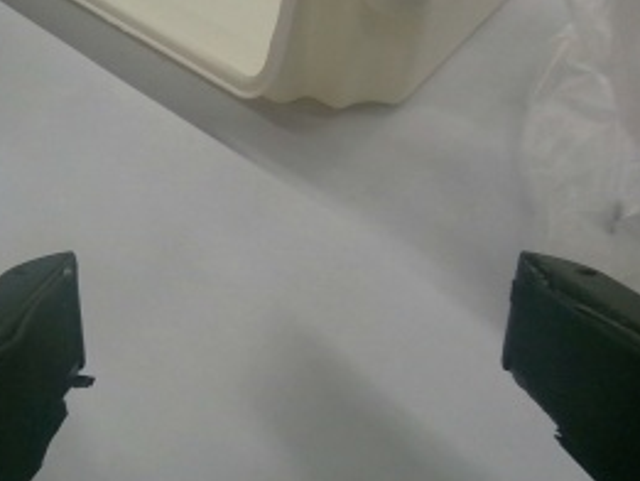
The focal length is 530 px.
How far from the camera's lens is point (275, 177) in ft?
0.61

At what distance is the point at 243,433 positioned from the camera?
144 mm

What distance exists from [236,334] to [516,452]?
0.08m

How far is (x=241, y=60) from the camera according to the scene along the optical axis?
214mm

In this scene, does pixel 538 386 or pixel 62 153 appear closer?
pixel 538 386

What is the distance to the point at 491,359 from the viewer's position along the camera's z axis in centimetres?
15.8

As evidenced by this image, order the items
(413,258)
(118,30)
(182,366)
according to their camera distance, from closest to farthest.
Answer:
(182,366) < (413,258) < (118,30)

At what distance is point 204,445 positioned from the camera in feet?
0.46

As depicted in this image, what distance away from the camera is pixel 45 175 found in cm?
18.4

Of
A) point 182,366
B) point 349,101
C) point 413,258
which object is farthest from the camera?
point 349,101

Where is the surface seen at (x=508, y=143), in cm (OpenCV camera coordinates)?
(6.5, -3.4, 19.8)

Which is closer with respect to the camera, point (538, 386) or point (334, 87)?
point (538, 386)

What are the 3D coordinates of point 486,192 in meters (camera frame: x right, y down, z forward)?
(0.055, -0.016, 0.187)

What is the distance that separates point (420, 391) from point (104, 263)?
105mm

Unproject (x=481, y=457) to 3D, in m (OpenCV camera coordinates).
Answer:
(0.042, 0.057, 0.144)

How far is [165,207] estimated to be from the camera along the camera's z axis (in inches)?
7.05

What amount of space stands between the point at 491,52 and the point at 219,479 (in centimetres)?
18.7

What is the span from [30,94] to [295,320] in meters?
0.14

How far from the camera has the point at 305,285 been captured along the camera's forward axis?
0.17 m

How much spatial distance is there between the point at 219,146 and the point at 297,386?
0.09 m

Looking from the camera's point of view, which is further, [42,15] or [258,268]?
[42,15]

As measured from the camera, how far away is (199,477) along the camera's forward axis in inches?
5.40
